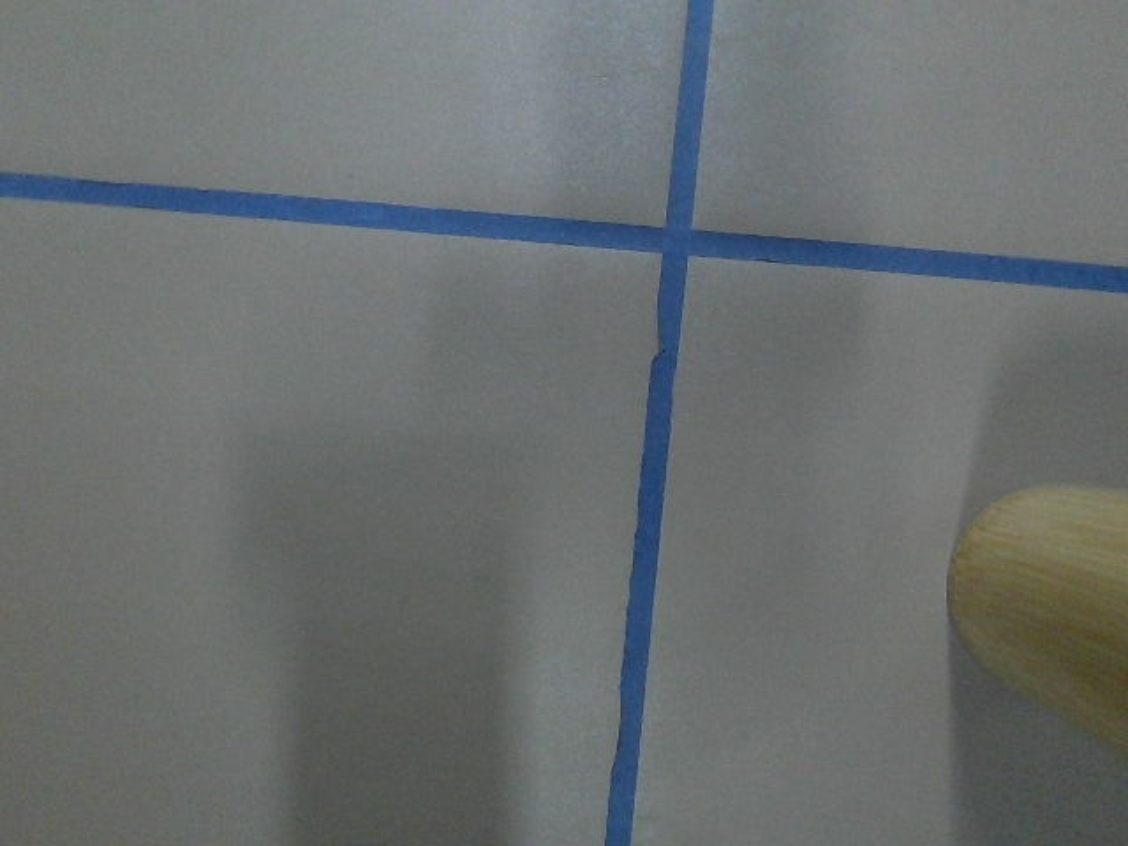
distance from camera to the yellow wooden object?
26.4 centimetres from the camera.
